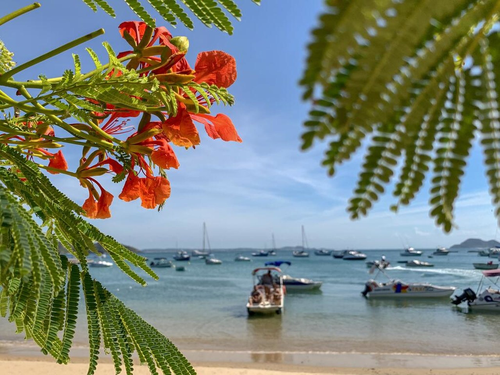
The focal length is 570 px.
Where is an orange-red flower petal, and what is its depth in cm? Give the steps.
Position in the image: (218, 126)
Edges: (191, 114), (241, 138)
Size in pixels = √((241 − 191)² + (138 − 114)²) = 55 px
True size ≈ 5.0 cm
Distance from the camera = focal length × true size ÷ size in pixels = 570 × 5.0 ÷ 55 = 51.8 cm
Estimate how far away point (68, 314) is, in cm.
51.4
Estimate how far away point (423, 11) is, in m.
0.468
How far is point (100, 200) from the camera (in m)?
0.519
